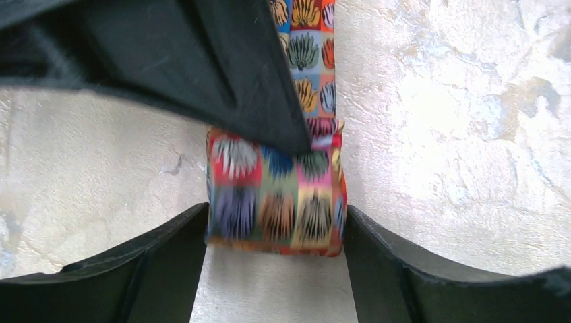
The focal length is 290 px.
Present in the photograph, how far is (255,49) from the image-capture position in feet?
0.304

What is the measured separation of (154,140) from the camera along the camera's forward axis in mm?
166

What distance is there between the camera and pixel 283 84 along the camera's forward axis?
0.333ft

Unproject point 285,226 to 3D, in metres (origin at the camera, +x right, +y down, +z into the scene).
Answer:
(0.000, 0.026, 0.119)

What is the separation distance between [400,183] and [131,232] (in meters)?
0.150

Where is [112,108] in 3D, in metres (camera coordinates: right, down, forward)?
(-0.100, -0.031, 0.169)

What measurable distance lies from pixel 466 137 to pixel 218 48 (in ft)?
0.441

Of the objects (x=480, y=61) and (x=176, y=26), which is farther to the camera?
(x=480, y=61)

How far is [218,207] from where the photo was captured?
0.120 meters

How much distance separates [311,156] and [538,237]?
0.130 meters

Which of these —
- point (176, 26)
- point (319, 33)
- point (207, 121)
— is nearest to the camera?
point (176, 26)

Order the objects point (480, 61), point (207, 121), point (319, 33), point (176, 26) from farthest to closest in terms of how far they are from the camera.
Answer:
1. point (480, 61)
2. point (319, 33)
3. point (207, 121)
4. point (176, 26)

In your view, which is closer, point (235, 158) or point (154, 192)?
point (235, 158)

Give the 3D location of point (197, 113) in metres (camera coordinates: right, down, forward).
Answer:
(-0.032, -0.017, 0.106)

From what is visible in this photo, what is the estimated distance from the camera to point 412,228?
0.498 ft

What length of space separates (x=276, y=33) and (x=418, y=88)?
10.0 cm

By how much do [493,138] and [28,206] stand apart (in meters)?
0.262

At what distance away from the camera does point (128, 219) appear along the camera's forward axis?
16.4 cm

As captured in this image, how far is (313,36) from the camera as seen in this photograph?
0.129m

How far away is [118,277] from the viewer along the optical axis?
68mm

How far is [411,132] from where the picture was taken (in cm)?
15.5

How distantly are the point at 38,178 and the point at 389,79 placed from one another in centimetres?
20.8
